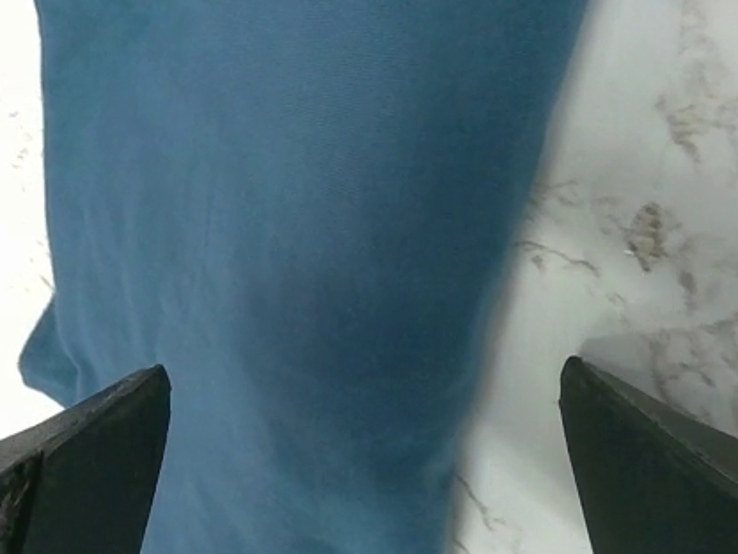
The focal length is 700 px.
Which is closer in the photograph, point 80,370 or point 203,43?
point 203,43

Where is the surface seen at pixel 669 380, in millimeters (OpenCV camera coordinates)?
(60, 21, 137)

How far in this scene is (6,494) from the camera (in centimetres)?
8.4

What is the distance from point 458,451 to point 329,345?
44 millimetres

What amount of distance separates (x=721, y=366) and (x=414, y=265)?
0.065m

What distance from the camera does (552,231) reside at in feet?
0.506

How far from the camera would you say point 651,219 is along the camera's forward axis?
0.138 meters

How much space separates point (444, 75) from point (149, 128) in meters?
0.115

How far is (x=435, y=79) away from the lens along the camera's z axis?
0.146 meters

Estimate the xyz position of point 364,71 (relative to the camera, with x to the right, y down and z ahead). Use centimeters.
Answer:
(-0.1, -4.5, 15.3)

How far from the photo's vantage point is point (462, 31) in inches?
5.60

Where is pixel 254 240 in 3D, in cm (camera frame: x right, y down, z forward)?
(-3.0, -0.9, 18.1)

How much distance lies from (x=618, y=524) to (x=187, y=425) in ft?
0.444

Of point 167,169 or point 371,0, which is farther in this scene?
point 167,169

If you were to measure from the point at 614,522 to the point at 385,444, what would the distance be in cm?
6.1

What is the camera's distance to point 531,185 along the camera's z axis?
15.4cm

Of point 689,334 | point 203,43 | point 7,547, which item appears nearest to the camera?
point 7,547

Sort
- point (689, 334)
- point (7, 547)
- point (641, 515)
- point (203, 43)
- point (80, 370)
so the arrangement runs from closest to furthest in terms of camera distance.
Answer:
point (7, 547) < point (641, 515) < point (689, 334) < point (203, 43) < point (80, 370)

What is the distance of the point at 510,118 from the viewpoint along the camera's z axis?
0.479 feet

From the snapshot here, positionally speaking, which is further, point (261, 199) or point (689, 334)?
point (261, 199)

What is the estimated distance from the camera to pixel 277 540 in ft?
0.586

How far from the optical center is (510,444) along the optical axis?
6.50 inches

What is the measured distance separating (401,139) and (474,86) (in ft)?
0.062
